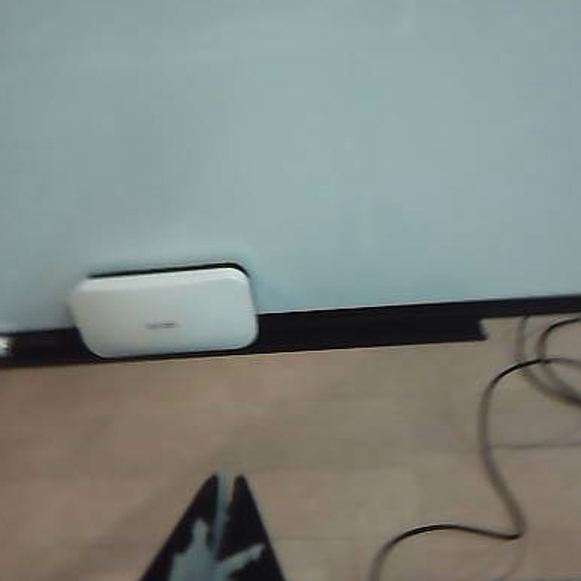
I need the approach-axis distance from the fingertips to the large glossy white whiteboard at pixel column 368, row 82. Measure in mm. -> 330 mm.
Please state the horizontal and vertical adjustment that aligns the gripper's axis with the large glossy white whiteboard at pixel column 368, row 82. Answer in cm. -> The alignment correction needed for the large glossy white whiteboard at pixel column 368, row 82 in the tool frame is 4.8 cm to the right and 6.2 cm down.
